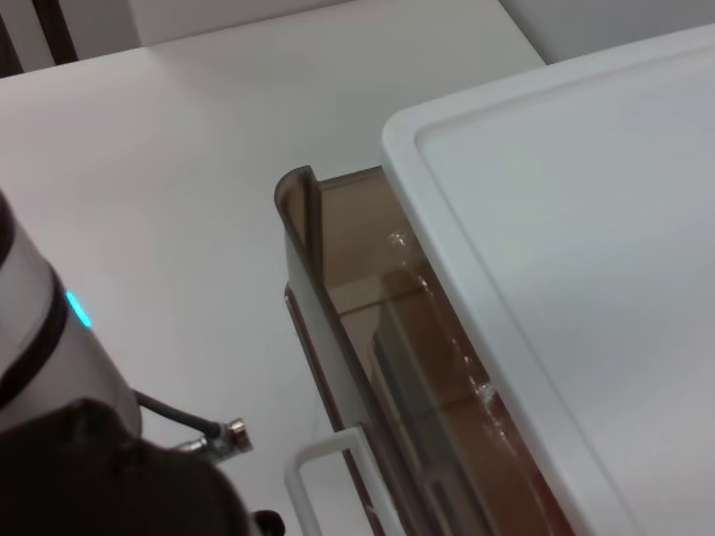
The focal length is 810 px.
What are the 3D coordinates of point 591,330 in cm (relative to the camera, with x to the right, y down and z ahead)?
(8.4, 2.3, 30.1)

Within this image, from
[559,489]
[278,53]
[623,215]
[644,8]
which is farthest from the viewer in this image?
[278,53]

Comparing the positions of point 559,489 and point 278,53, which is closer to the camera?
point 559,489

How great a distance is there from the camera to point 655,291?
0.313 meters

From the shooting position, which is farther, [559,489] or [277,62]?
[277,62]

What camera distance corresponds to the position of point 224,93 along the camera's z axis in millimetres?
769

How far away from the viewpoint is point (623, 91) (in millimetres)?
374

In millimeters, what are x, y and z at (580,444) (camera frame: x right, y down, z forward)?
(72, 58, 273)

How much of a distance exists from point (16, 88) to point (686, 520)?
2.328 ft

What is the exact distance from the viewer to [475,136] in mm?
355

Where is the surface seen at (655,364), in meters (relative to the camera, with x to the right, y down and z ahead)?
(0.104, 0.034, 0.294)

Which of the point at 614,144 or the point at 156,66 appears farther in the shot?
the point at 156,66

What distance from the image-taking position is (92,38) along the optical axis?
4.653 ft

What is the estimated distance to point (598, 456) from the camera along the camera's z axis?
0.272m

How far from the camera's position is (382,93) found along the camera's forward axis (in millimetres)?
769

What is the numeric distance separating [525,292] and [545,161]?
69 millimetres

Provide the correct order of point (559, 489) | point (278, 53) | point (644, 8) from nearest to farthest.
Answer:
1. point (559, 489)
2. point (644, 8)
3. point (278, 53)

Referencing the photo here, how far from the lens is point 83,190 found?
0.693 m

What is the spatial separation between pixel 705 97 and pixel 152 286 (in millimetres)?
420

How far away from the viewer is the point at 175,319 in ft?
2.031

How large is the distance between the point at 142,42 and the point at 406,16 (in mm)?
269

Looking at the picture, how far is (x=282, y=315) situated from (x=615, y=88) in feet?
1.062

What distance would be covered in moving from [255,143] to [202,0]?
17.4 centimetres
